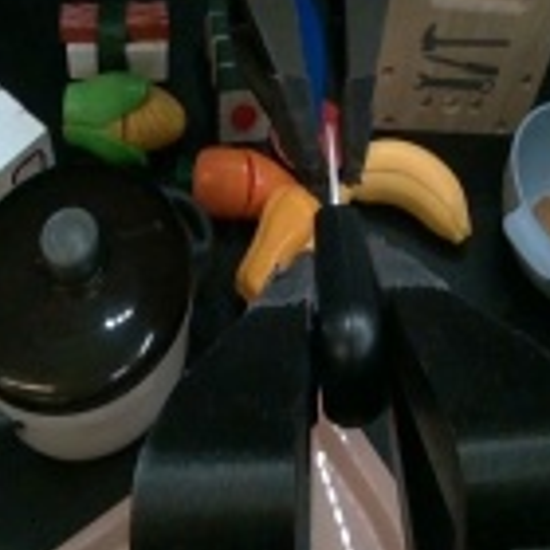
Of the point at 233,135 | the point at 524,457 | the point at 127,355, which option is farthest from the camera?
the point at 233,135

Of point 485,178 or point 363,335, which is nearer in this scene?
point 363,335

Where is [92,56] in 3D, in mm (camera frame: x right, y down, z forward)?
(-139, -125, 468)

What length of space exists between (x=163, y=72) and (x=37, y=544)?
0.892 feet

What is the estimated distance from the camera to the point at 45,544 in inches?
12.91

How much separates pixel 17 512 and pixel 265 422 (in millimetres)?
293

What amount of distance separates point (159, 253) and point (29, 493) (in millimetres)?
117

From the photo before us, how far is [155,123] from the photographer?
0.433 m

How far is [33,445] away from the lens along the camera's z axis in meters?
0.332

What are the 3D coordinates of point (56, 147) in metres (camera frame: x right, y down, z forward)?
(-0.160, -0.071, 0.458)

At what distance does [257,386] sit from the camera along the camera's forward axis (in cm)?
9.0

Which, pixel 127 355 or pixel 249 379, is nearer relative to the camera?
pixel 249 379

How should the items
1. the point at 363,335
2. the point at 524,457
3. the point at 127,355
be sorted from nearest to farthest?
the point at 524,457 < the point at 363,335 < the point at 127,355

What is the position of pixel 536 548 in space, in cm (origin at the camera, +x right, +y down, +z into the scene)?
(3.1, 2.4, 7.3)

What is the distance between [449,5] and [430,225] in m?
0.110

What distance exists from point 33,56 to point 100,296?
262 millimetres

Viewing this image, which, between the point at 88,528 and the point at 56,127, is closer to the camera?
the point at 88,528

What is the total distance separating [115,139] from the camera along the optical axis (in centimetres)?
42.8

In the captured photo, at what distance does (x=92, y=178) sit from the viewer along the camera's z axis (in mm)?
344

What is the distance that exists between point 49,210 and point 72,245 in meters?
0.034

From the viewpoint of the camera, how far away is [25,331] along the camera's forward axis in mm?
302

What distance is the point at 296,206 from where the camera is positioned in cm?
37.8

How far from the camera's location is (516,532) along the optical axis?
73 mm
